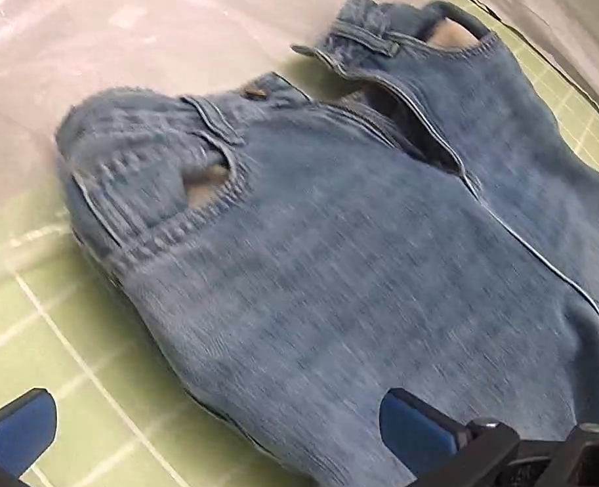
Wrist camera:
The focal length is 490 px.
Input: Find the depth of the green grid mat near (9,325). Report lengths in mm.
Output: 185 mm
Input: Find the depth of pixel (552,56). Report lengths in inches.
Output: 20.4 in
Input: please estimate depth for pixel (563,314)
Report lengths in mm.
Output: 280 mm
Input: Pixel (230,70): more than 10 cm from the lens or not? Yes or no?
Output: yes
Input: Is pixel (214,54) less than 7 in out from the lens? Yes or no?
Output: no
